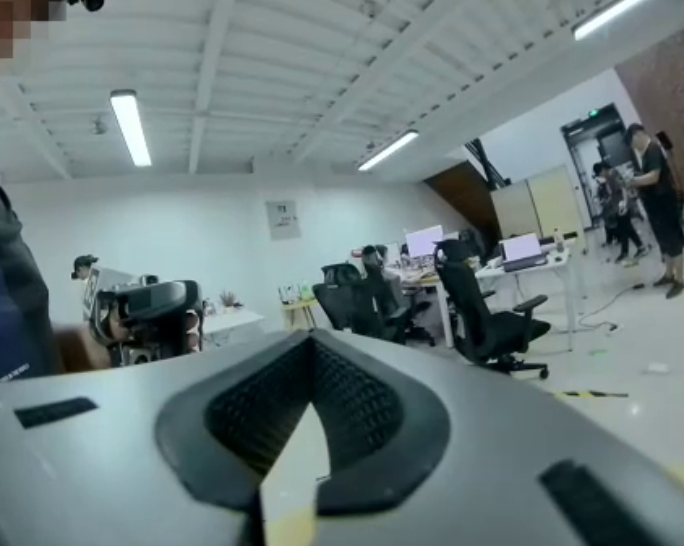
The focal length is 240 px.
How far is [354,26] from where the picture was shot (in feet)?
4.394

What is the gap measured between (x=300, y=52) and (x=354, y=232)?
9.754ft

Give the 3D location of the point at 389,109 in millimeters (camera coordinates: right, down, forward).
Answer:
(702, -2128, 2787)

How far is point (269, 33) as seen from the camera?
1225 millimetres

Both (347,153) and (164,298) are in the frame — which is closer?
(164,298)

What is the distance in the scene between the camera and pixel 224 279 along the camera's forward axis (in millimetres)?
3020

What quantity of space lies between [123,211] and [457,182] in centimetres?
666.5

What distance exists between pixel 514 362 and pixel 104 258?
4.215m

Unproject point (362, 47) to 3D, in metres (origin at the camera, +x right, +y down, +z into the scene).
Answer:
(0.249, -1.944, 1.597)

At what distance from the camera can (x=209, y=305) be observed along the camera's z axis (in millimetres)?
2800

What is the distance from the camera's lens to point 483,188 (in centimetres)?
534.2

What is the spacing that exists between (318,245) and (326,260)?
0.262 m

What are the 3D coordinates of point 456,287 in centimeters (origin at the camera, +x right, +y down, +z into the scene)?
(73.2, 11.1, 156.0)

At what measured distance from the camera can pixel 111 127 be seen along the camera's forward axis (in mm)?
1558

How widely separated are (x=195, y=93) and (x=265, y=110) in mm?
816

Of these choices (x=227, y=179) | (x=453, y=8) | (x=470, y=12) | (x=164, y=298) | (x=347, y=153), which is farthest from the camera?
(x=347, y=153)

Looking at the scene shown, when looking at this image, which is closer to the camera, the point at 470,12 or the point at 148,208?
the point at 470,12

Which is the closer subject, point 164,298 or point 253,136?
point 164,298

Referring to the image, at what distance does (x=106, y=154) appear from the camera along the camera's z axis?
6.370 feet

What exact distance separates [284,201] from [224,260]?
1254 mm

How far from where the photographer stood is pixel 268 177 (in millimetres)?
3406

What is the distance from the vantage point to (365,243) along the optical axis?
4311mm

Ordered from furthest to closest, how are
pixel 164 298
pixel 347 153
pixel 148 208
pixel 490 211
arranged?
1. pixel 490 211
2. pixel 347 153
3. pixel 148 208
4. pixel 164 298
